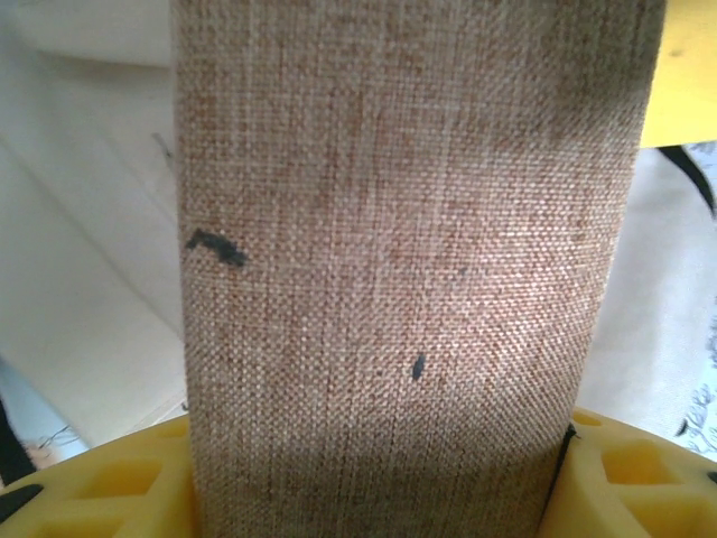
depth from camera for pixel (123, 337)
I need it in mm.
That's 188 millimeters.
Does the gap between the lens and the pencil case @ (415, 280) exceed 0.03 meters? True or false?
True.
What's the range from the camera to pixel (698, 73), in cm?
Maybe 8.7 centimeters.
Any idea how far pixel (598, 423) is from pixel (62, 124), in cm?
Roughly 21.2 centimeters in a straight line.
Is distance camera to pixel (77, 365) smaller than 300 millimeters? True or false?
True.
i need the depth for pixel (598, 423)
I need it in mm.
Looks like 80 millimeters.
